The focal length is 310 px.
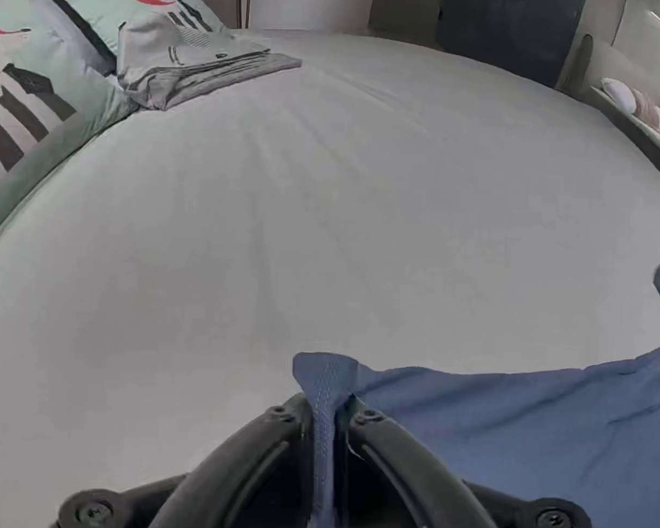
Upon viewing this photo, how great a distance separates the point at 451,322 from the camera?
0.203 meters

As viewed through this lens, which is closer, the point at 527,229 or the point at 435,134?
the point at 527,229

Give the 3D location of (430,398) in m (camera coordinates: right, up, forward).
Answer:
(0.056, -0.074, 0.154)

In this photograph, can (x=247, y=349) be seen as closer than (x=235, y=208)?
Yes

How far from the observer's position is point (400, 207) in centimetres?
27.5

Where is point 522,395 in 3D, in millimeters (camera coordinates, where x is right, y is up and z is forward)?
(120, -82, 156)

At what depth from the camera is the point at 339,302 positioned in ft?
0.679

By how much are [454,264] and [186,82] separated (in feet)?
1.633

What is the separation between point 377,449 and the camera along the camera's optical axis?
0.072 m

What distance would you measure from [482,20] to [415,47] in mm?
1822

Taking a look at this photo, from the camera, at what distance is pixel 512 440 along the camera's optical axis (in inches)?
5.53

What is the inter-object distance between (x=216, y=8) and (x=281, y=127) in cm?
202.3

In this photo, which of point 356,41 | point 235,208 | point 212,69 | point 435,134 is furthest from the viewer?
point 356,41

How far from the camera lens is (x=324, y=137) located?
0.346m

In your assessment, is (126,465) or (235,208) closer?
(126,465)

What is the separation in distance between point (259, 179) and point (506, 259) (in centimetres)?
24.3

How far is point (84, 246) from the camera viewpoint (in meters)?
0.218

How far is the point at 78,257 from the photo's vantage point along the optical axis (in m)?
0.210

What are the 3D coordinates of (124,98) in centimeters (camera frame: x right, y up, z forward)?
(-32.6, 26.3, 37.2)

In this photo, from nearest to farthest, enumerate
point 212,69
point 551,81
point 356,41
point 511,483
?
1. point 511,483
2. point 212,69
3. point 356,41
4. point 551,81

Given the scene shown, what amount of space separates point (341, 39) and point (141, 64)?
623 millimetres

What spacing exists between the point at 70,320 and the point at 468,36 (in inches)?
113.79

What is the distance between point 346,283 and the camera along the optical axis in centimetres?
21.8
